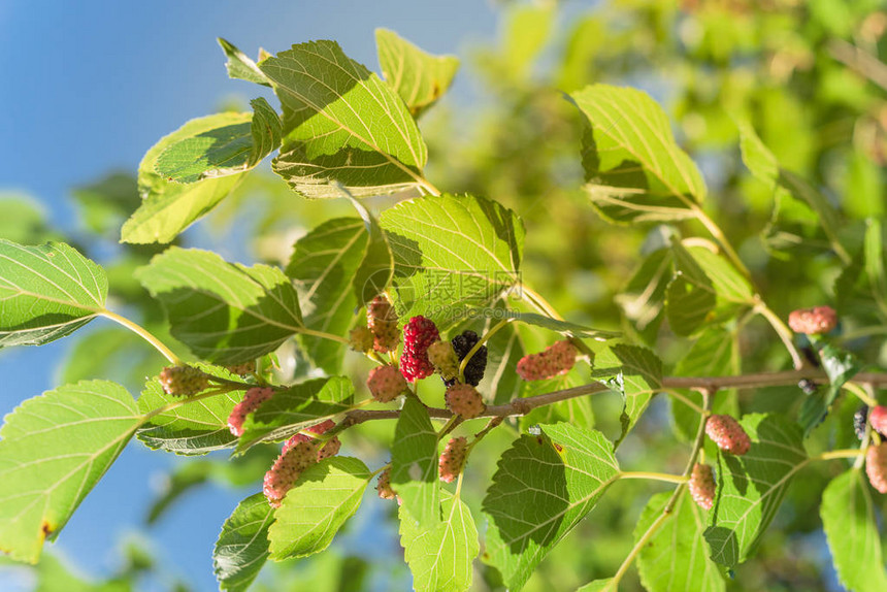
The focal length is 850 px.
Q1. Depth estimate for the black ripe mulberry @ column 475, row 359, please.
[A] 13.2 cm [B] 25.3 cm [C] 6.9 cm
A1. [B] 25.3 cm

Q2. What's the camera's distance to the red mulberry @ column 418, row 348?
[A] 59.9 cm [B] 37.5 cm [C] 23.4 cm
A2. [C] 23.4 cm

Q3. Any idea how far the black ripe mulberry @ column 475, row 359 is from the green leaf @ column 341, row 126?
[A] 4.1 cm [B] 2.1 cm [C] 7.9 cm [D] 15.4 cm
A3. [C] 7.9 cm

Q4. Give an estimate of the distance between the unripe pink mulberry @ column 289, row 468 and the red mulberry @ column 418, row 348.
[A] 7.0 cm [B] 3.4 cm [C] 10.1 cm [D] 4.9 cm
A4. [D] 4.9 cm

